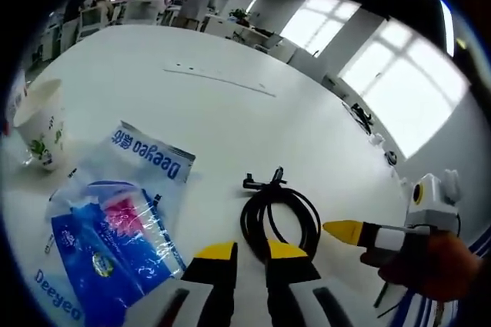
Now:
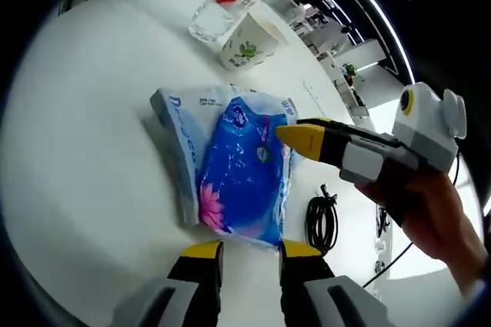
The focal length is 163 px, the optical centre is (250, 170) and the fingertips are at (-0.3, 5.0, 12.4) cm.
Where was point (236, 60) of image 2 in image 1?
[44, 160]
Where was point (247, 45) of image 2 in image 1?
[32, 145]
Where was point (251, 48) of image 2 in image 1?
[34, 144]
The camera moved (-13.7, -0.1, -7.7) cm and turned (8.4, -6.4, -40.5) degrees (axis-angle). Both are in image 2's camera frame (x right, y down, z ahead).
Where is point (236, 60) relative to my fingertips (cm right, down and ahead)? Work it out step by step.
Match in image 1: (44, 160)
Lens distortion: too large to triangulate
Depth by eye ≈ 16.8 cm
Right of the camera ≈ -1.8 cm
Down from the camera ≈ -13.6 cm
Offset = (right, down, depth) - fingertips = (-1.8, -13.6, 16.8) - (-0.3, 5.0, 12.4) = (-1.5, -18.6, 4.4) cm
Between the fingers? no
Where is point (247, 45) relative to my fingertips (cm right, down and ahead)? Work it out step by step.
Match in image 1: (32, 145)
Lens distortion: too large to triangulate
Depth by eye ≈ 14.6 cm
Right of the camera ≈ -0.4 cm
Down from the camera ≈ -14.2 cm
Offset = (right, down, depth) - fingertips = (-0.4, -14.2, 14.6) - (-0.3, 5.0, 12.4) = (-0.1, -19.2, 2.2) cm
Between the fingers? no
